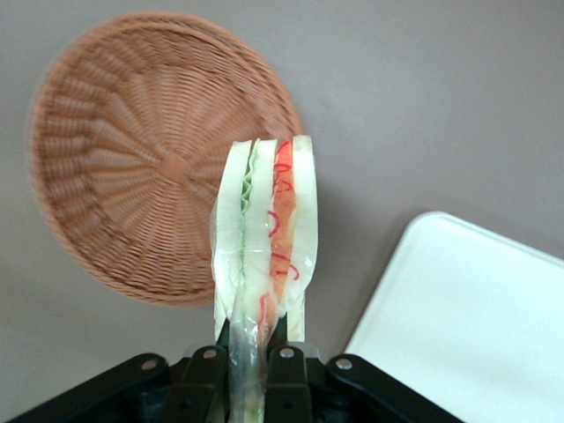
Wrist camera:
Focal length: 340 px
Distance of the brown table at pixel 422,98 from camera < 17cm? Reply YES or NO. NO.
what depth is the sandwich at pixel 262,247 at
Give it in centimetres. 15.0cm.
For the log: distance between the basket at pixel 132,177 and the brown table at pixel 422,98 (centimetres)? 32.9cm.
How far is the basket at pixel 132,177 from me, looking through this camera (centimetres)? 39.0cm.
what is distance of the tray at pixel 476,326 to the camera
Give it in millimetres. 399mm.
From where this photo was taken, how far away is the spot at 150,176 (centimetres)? 38.8cm.
